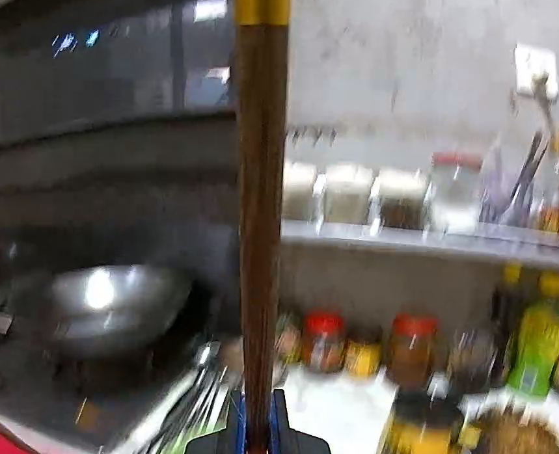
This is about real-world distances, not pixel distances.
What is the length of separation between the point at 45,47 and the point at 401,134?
0.815m

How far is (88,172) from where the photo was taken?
0.827 m

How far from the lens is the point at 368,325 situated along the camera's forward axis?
75.6cm

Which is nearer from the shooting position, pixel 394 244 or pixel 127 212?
pixel 394 244

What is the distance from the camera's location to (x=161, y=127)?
77.1cm

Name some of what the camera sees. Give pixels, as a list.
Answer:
- dark wooden chopstick [261,225]

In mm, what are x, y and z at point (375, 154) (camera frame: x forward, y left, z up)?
(718, -176, 137)

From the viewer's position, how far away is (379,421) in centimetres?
57.7

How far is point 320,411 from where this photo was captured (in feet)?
1.988

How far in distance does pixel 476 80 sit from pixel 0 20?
1083 mm

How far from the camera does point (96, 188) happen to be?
852mm

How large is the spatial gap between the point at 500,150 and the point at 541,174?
0.301 ft

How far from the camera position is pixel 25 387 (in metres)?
0.581

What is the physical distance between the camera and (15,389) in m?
0.570

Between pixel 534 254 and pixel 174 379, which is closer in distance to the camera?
pixel 534 254

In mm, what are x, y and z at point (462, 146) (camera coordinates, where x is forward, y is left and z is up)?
(677, -333, 160)

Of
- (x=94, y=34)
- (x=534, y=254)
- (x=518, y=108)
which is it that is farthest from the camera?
(x=94, y=34)

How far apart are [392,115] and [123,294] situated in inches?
25.36
